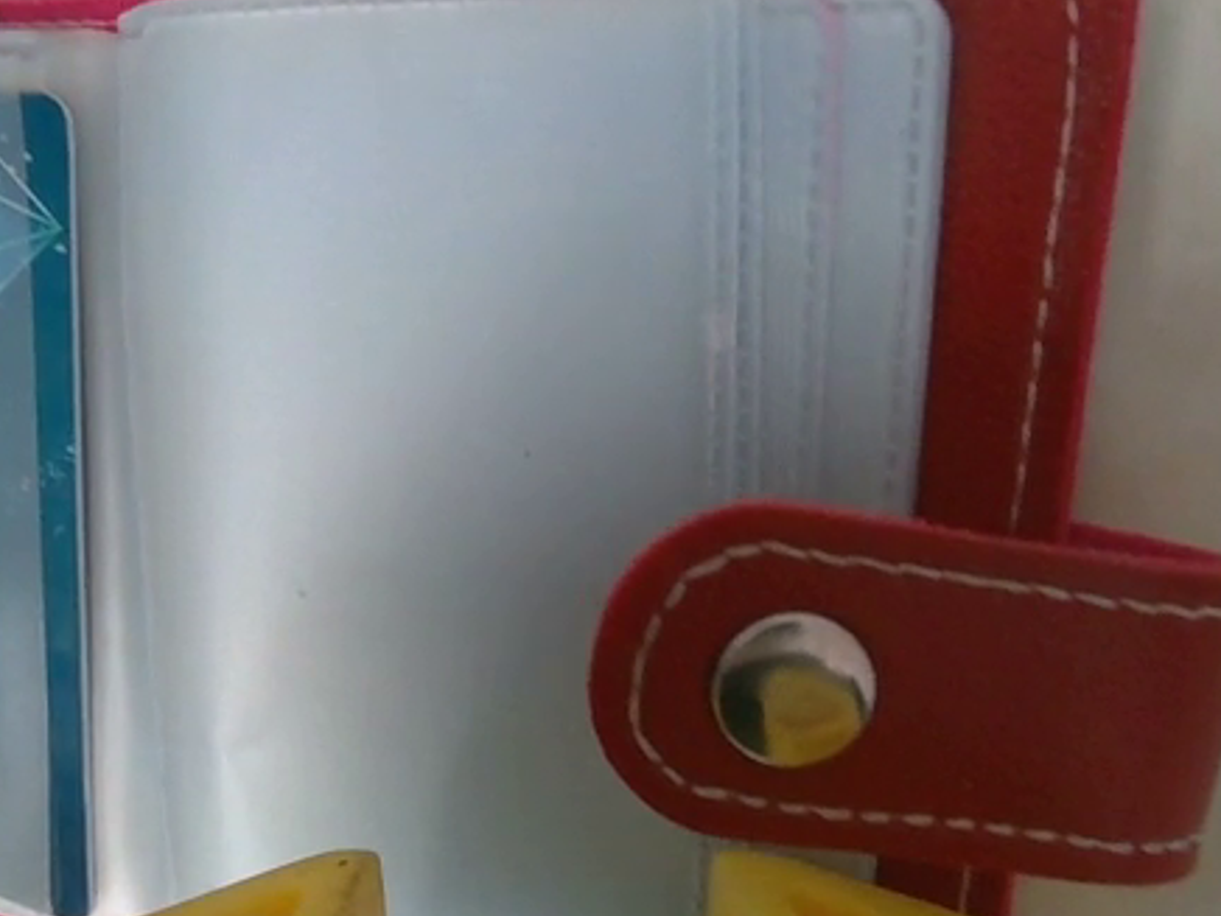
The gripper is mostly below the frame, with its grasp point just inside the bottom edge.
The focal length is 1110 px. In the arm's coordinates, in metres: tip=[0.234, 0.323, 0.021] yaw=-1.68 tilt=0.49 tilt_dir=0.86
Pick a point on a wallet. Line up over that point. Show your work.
Wallet: at (463, 421)
Where the gripper would land: (556, 893)
Offset right in the picture: about -0.006 m
Offset up in the picture: about 0.041 m
Picture right, in the arm's axes = (cos(yaw), sin(yaw)) = (cos(-1.68), sin(-1.68)) = (-0.109, -0.994)
Picture up, in the arm's axes = (-sin(yaw), cos(yaw)) = (0.994, -0.109)
Move = offset right * picture right + offset up * picture up = -0.006 * (-0.109, -0.994) + 0.041 * (0.994, -0.109) = (0.041, 0.001) m
Target = tip + move = (0.234, 0.323) + (0.041, 0.001) = (0.275, 0.324) m
Distance to move = sqrt(0.041^2 + 0.001^2) = 0.041 m
Already lined up (within 0.02 m)? 0.041 >= 0.02, so no
